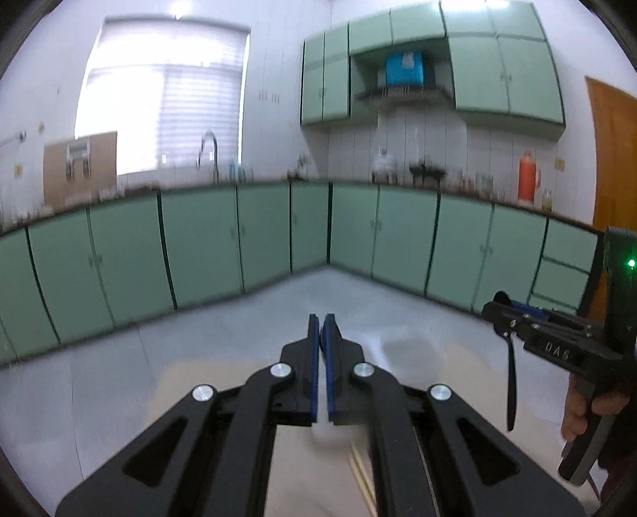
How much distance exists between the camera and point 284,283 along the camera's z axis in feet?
6.32

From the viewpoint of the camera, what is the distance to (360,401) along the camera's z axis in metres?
0.07

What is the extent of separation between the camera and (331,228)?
2.17m

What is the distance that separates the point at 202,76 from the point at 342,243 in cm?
190.6

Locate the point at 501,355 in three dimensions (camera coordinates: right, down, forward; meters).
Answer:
(0.997, 0.526, 1.010)

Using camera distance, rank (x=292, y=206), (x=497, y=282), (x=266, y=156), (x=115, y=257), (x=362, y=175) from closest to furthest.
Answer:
(x=115, y=257) → (x=497, y=282) → (x=292, y=206) → (x=266, y=156) → (x=362, y=175)

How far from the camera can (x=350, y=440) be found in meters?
0.24

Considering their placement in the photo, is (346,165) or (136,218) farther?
(346,165)

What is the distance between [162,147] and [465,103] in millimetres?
2155

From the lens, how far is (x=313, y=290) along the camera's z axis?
180.0 centimetres

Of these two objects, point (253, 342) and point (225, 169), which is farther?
point (225, 169)

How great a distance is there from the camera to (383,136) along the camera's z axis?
216.0cm

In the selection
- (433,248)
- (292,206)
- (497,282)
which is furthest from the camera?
(292,206)

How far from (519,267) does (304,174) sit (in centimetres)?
206.4

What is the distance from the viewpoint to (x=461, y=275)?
141.7 cm

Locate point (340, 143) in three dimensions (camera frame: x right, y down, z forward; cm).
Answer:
(23.9, -127.4, 253.9)

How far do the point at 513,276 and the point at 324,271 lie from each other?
1518 millimetres

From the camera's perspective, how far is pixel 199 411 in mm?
55

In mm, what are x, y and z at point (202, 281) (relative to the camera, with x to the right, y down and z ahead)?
(-721, 138, 1424)

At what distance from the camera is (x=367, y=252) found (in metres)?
1.94

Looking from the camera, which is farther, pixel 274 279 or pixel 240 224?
pixel 274 279

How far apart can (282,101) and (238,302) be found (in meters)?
1.91

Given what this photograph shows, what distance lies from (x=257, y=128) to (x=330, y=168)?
101.0 centimetres
